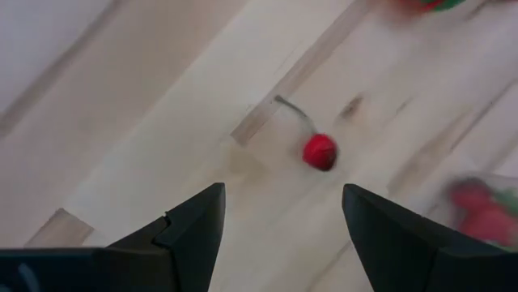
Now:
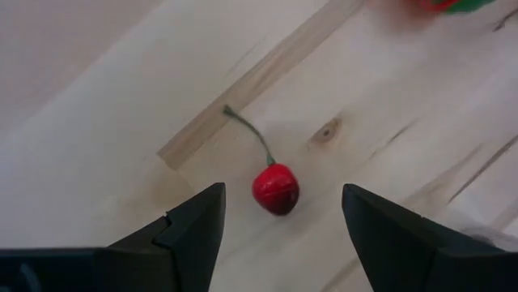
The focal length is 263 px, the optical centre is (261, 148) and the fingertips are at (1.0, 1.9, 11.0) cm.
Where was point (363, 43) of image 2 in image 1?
[373, 39]
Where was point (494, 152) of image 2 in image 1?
[480, 112]
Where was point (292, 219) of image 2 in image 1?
[333, 174]
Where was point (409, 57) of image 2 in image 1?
[408, 46]
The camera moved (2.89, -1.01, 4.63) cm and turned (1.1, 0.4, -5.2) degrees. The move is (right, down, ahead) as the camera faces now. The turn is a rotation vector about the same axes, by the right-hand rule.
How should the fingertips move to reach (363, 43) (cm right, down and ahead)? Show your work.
Match in image 1: (373, 39)
Lens distortion: small
Corrected for the turn = (373, 39) rotated by (-1.1, -0.4, 5.2) degrees = (379, 56)
Disparity in x = 379 − 363 = 16 px
Pixels from centre = 379 − 261 = 118 px
Depth = (focal length × move right − pixels from centre × move ahead) ÷ disparity = (263 × 2.89 − 118 × 4.63) ÷ 16 = (760.07 − 546.34) ÷ 16 = 213.73 ÷ 16 = 13.4 cm
Right of the camera = (x − centre x) × depth ÷ focal length = (363 − 261) × 13.4 ÷ 263 = 5.2 cm
Down from the camera = (y − centre y) × depth ÷ focal length = (43 − 148) × 13.4 ÷ 263 = -5.3 cm
From the fingertips = (right, down, depth) − fingertips = (5.2, -5.3, 13.4) − (1.0, 1.9, 11.0) = (4.2, -7.2, 2.4) cm
Is that point where the fingertips would close? no
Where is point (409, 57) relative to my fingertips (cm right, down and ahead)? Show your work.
Match in image 1: (408, 46)
Lens distortion: small
Corrected for the turn = (408, 46) rotated by (-1.1, -0.4, 5.2) degrees = (413, 66)
Disparity in y = 66 − 57 = 9 px, too small to triangulate
Depth ≈ 13.3 cm
Right of the camera ≈ 7.6 cm
Down from the camera ≈ -4.7 cm
From the fingertips = (right, down, depth) − fingertips = (7.6, -4.7, 13.3) − (1.0, 1.9, 11.0) = (6.6, -6.6, 2.3) cm
Is that point where the fingertips would close? no
